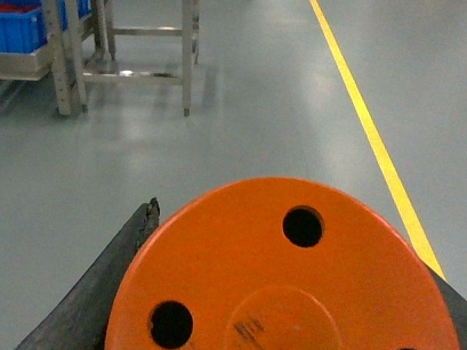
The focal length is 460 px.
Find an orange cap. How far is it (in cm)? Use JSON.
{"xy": [282, 303], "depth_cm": 6.5}
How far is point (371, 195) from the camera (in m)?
1.63
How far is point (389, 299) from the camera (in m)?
0.06
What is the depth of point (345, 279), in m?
0.06
